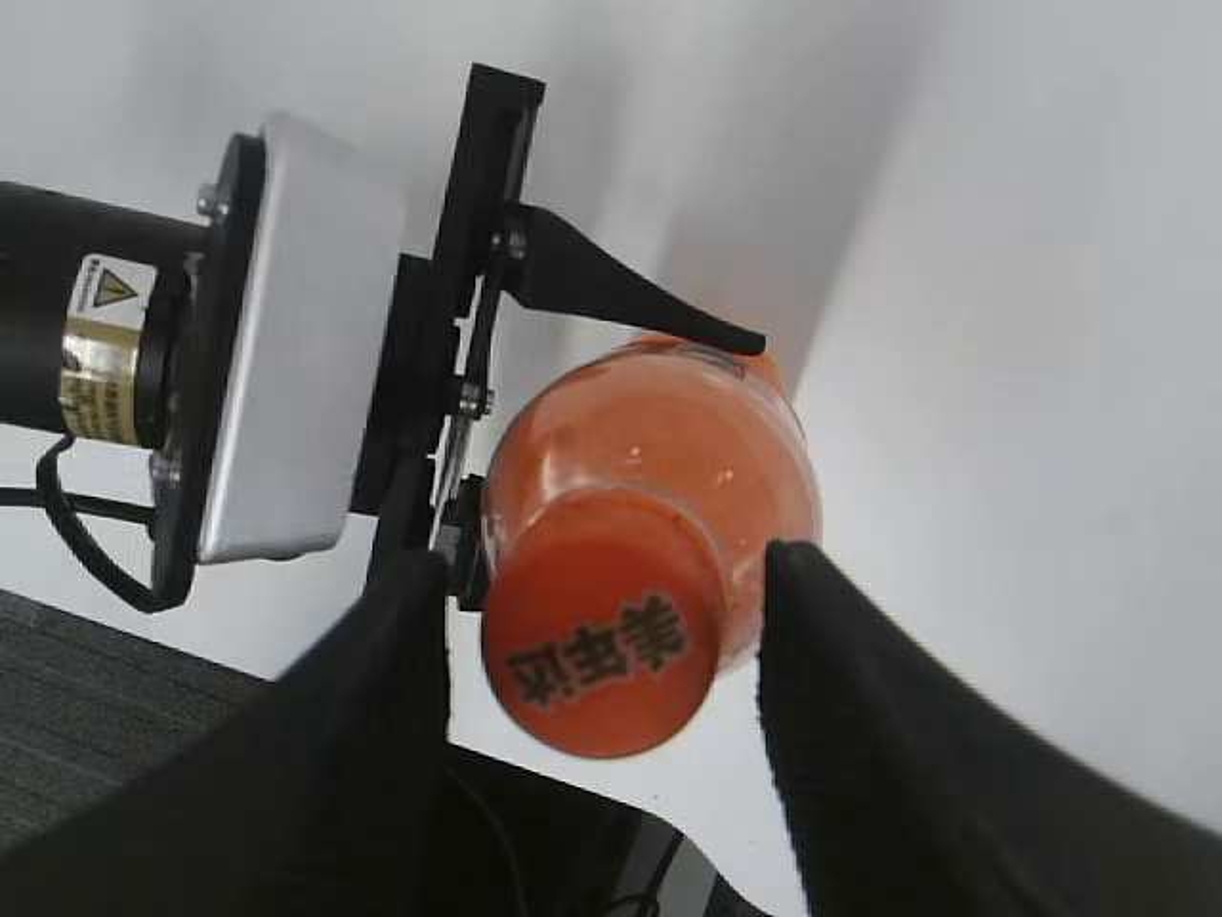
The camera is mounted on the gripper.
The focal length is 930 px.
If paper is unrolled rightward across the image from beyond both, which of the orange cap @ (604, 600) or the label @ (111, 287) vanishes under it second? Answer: the orange cap
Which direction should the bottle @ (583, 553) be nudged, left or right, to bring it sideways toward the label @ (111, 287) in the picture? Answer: left
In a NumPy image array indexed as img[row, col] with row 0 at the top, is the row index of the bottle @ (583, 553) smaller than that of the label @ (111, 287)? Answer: no
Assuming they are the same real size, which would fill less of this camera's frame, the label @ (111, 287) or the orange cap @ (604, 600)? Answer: the label
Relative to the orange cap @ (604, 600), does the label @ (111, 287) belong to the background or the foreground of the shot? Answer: the background
